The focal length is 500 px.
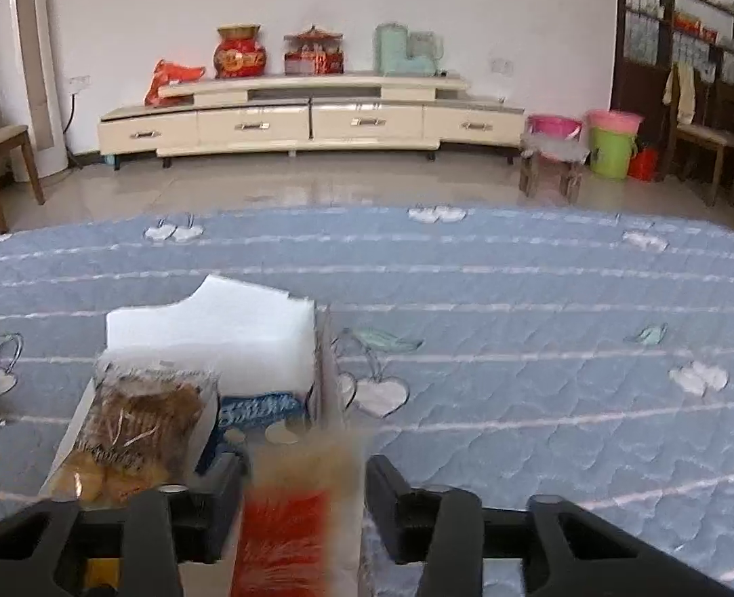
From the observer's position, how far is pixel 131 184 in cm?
221.9

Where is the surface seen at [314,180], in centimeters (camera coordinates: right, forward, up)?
(-22.6, 223.2, 53.1)

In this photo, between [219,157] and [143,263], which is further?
[219,157]

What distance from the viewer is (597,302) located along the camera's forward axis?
1.379 feet

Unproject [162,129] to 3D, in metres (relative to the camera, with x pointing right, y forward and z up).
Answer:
(-1.004, 2.315, 0.875)

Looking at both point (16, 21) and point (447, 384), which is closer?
point (447, 384)

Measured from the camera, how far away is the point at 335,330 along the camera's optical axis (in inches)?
14.50

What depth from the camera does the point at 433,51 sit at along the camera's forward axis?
2338 millimetres

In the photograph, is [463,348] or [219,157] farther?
[219,157]

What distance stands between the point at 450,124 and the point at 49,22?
7.317 feet

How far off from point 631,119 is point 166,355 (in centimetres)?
278.3

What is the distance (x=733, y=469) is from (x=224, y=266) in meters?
0.444

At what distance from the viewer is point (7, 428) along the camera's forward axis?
0.864 feet

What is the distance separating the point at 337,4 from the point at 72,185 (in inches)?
63.87

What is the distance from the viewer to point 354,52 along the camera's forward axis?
238.6cm

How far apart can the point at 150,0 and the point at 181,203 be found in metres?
1.216

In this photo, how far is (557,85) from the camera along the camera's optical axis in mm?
2490

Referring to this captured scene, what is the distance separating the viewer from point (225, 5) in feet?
7.196

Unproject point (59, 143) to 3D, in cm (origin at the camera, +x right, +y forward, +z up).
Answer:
(-165.4, 232.8, 90.6)

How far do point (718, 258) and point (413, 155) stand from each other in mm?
2176

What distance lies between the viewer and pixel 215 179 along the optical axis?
7.432ft

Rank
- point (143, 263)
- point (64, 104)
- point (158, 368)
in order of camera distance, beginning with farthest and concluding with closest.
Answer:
1. point (64, 104)
2. point (143, 263)
3. point (158, 368)

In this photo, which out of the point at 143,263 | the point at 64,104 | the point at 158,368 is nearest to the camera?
the point at 158,368
